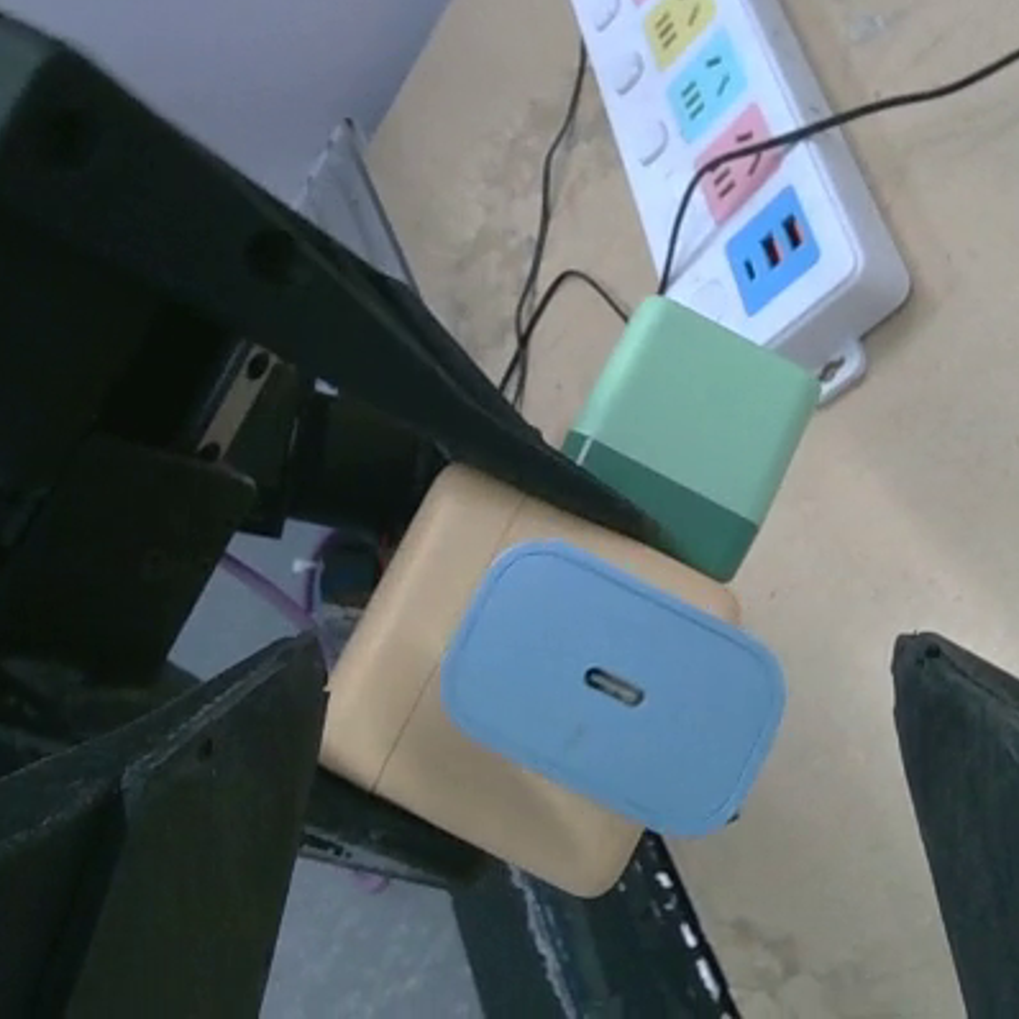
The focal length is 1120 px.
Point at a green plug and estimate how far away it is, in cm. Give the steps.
Pixel: (692, 423)
Endpoints: (594, 384), (779, 483)
Size in pixels = √((779 - 594)² + (483 - 384)²) = 210 px
Physical size ≈ 4.0 cm
Depth = focal length × physical size / size in pixels = 1120 × 4.0 / 210 = 21.3 cm
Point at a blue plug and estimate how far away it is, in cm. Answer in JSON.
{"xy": [613, 687], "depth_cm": 14.2}
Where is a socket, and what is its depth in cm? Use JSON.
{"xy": [403, 672], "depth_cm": 17.7}
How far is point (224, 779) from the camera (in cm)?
10.6
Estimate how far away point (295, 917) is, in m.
0.54
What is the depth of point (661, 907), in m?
0.38
